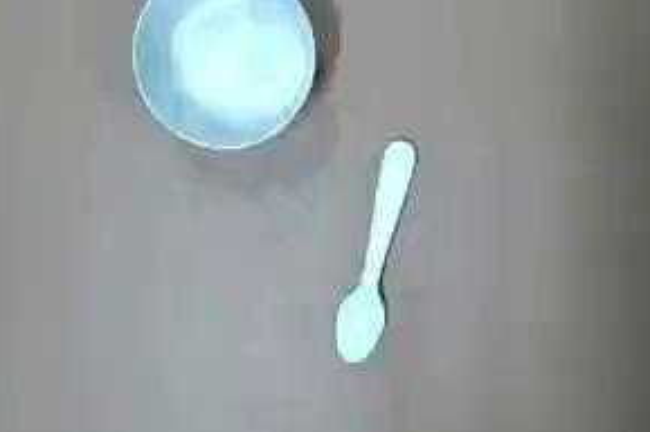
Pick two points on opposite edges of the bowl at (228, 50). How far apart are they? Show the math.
Physical size: about 12.1 cm
Edges: (133, 55), (316, 55)
Size in pixels = 316 - 133 = 183 px
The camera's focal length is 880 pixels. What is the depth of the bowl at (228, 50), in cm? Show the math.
Distance = focal length * physical size / size in pixels = 880 * 12.1 / 183 = 58.2 cm
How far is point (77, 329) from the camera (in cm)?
64.3
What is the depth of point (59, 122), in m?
0.622
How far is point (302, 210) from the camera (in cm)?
62.0
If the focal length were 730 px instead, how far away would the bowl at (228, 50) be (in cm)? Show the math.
Distance = focal length * physical size / size in pixels = 730 * 12.1 / 183 = 48.3 cm
